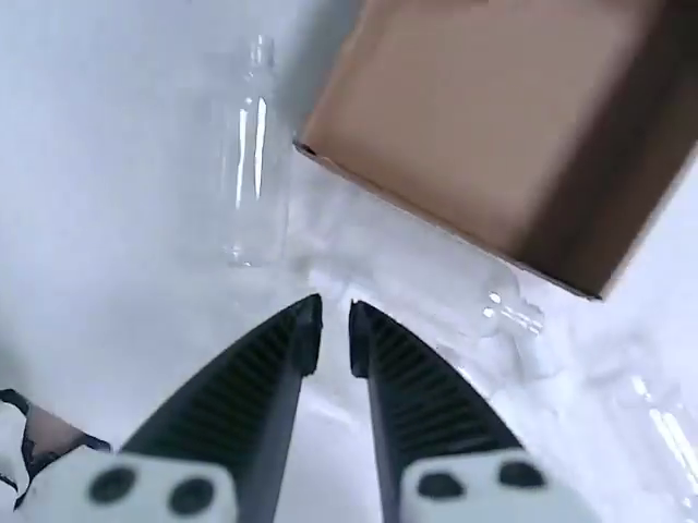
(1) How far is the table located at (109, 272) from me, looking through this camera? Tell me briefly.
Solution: The distance from the camera to the table located at (109, 272) is 272 mm.
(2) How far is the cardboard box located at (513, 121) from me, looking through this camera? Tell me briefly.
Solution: The distance from the camera to the cardboard box located at (513, 121) is 264 mm.
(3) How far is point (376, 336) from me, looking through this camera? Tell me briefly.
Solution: The distance from the camera to point (376, 336) is 125 mm.
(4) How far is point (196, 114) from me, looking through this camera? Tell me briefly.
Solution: The distance from the camera to point (196, 114) is 263 mm.
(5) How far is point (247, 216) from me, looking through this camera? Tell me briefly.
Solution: The distance from the camera to point (247, 216) is 267 mm.
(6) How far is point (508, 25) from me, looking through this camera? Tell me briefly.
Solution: The distance from the camera to point (508, 25) is 259 mm.
